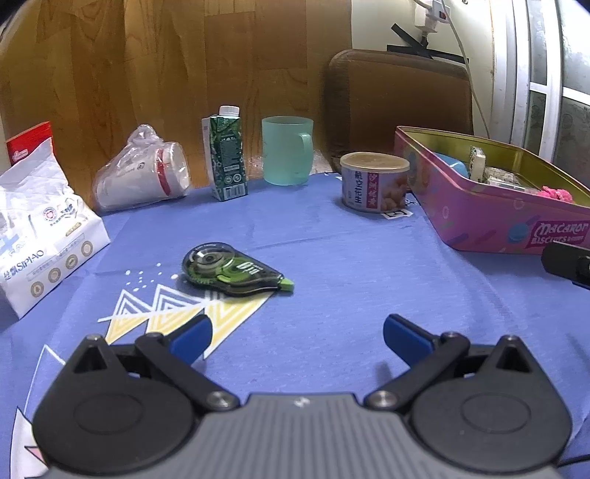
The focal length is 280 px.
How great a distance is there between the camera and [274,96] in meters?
0.44

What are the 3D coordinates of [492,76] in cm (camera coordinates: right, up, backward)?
(49.9, 46.4, -47.2)

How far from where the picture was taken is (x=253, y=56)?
386 millimetres

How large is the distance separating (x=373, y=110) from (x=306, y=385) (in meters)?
0.48

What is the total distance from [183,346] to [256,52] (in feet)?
1.58

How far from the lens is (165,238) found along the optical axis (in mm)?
282

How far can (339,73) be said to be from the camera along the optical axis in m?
0.41

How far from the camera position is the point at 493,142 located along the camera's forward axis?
430mm

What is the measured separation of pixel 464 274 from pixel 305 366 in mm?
156

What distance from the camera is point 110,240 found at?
0.28 m

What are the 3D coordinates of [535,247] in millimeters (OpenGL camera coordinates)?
(257, 6, -221)

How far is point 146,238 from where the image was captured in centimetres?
28.6

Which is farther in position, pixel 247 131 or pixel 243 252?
pixel 247 131

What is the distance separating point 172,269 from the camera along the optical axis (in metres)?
0.23

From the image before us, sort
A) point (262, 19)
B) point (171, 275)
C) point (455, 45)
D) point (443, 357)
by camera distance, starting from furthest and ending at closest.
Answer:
point (455, 45) > point (262, 19) > point (171, 275) > point (443, 357)

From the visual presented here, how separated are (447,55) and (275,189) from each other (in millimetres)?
511

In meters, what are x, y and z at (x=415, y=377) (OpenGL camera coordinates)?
(0.031, -0.034, -0.065)

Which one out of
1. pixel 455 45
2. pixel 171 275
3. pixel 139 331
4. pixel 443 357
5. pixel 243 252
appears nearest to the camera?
pixel 443 357

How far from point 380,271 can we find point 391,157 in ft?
0.61

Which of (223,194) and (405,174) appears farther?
(223,194)

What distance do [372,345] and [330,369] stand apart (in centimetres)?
3.1

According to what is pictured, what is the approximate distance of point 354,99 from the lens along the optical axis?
0.44m
